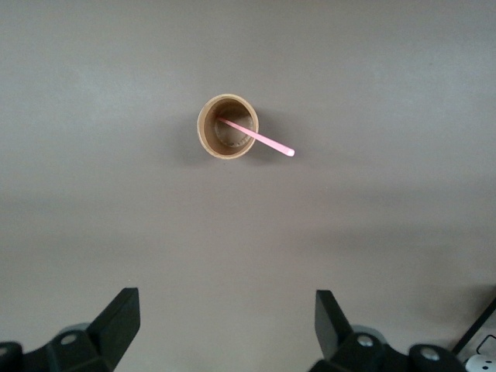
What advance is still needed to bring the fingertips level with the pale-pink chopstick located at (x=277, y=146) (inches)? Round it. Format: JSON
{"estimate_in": 8}
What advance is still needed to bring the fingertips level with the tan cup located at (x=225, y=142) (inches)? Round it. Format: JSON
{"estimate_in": 14}
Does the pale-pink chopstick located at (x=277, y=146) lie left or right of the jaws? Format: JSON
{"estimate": "right"}
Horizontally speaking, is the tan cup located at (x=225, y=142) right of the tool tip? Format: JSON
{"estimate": false}
